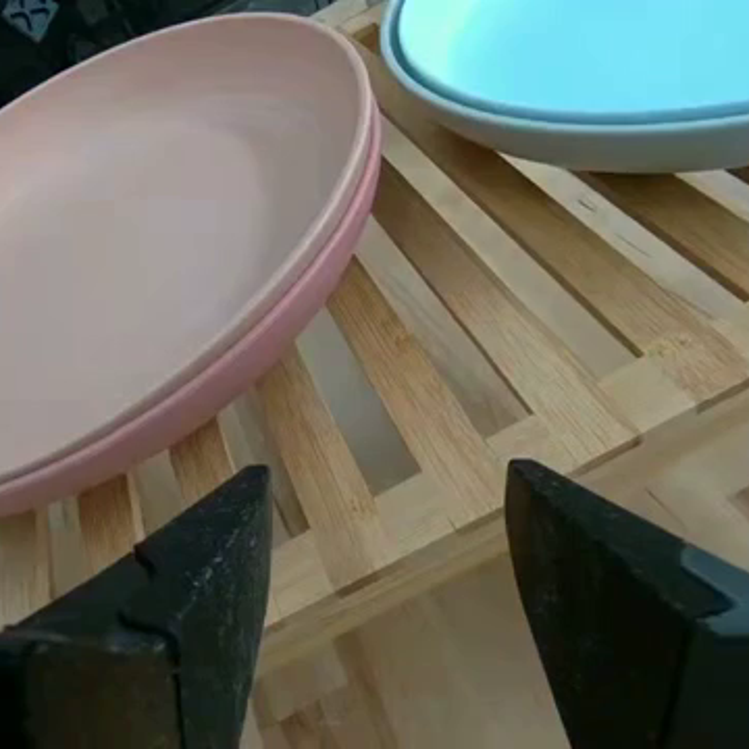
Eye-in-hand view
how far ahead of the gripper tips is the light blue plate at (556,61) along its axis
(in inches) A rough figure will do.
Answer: 5 inches
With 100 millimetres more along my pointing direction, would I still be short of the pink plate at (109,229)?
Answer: Yes
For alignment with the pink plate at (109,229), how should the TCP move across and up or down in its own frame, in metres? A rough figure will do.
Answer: Left: 0.08 metres / up: 0.02 metres
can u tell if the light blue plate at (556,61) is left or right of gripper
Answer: Right
